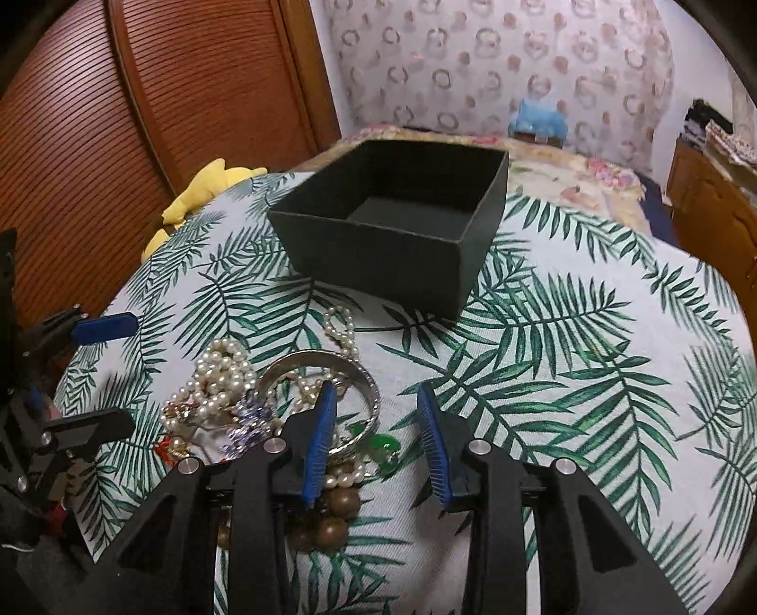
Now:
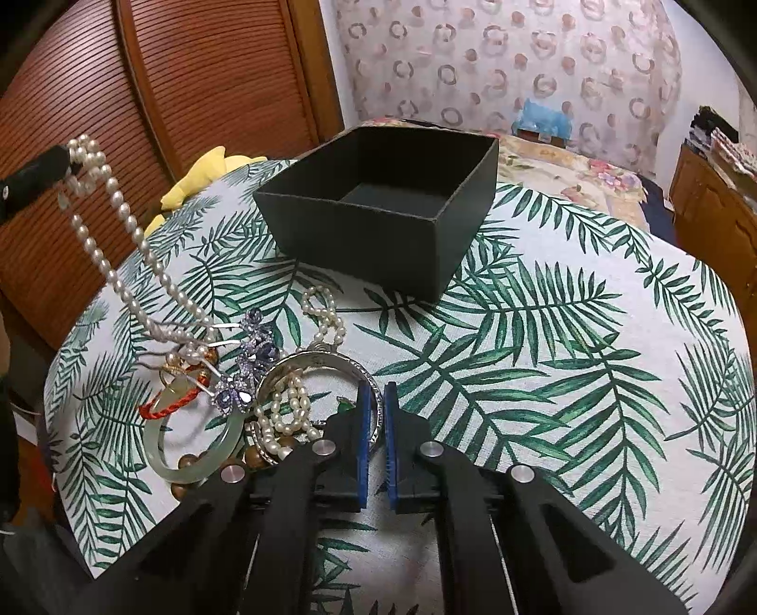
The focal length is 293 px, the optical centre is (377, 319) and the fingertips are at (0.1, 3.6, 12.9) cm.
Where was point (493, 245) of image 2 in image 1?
[507, 259]
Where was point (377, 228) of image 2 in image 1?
[399, 249]
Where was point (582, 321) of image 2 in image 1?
[595, 331]
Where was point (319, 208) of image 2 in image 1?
[338, 229]
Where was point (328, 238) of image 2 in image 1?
[348, 257]
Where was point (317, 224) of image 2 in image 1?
[337, 244]
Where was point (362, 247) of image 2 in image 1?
[384, 267]
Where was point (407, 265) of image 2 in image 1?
[430, 284]
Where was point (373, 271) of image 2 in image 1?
[393, 290]
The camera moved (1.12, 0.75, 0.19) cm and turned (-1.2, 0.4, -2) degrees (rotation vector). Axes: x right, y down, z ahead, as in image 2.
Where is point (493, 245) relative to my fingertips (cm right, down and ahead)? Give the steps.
Same point in image 1: (507, 259)
Lens distortion: too large to triangulate
Estimated depth ≈ 18.3 cm
Right of the camera ≈ 7.9 cm
Down from the camera ≈ -5.0 cm
From the fingertips = (right, down, depth) - fingertips = (7.9, -5.0, 18.3) - (0.1, 3.6, 12.9) = (7.8, -8.6, 5.4) cm
Would closing now pinch that exact spot? no
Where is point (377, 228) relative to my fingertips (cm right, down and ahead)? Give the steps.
Same point in image 1: (399, 249)
Lens distortion: small
Without the rotation = (399, 249) rotated by (1.2, -0.4, 2) degrees = (400, 243)
Parallax in x = 400 - 377 = 23 px
Pixels from centre = 400 - 377 = 23 px
Depth = (focal length × move right - pixels from centre × move ahead) / parallax = (293 × 1.12 - 23 × 0.19) / 23 = (328.16 - 4.37) / 23 = 323.79 / 23 = 14.1 cm
Right of the camera = (x - centre x) × depth / focal length = (377 - 377) × 14.1 / 293 = 0.0 cm
Down from the camera = (y - centre y) × depth / focal length = (228 - 319) × 14.1 / 293 = -4.4 cm
From the fingertips = (right, down, depth) - fingertips = (0.0, -4.4, 14.1) - (0.1, 3.6, 12.9) = (-0.1, -8.0, 1.2) cm
Would closing now pinch that exact spot? no
